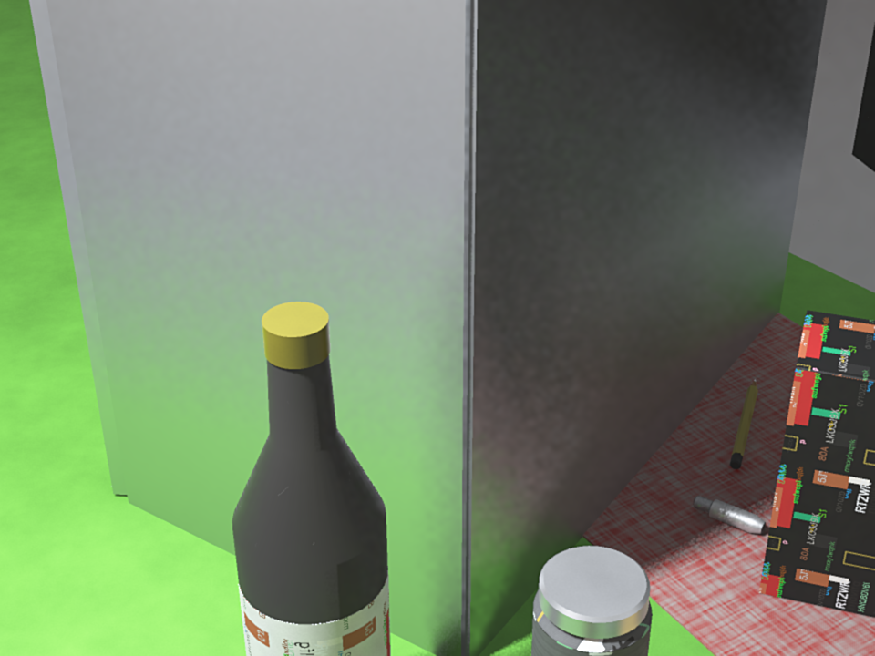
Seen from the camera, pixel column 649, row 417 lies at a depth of 0.98m.
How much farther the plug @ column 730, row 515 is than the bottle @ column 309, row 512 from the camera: 0.30m.
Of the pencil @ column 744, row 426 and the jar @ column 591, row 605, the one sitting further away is the pencil.
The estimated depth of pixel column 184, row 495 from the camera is 0.92m.
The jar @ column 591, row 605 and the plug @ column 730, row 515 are 0.28m apart.
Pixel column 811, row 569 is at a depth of 0.86m.
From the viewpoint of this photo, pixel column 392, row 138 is 0.67m away.
